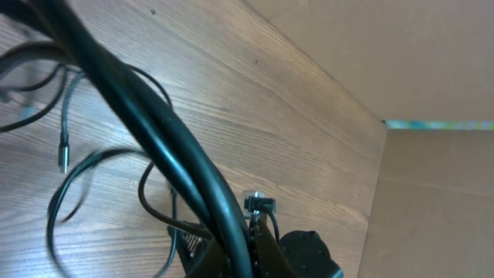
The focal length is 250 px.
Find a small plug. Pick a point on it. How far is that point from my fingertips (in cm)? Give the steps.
Where the fingertips would meet: pixel (245, 228), depth: about 9.5 cm
Small plug: pixel (64, 149), depth: about 39.1 cm
Ahead = object depth - fingertip depth = 39.1 - 9.5 = 29.6 cm
Right of the fingertips: about -28.8 cm
Down from the fingertips: about -1.8 cm
Total distance = sqrt(ahead^2 + right^2 + down^2) = sqrt(29.6^2 + (-28.8)^2 + (-1.8)^2) = 41.3 cm
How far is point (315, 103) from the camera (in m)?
0.766
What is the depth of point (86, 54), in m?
0.062
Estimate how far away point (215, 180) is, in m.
0.069
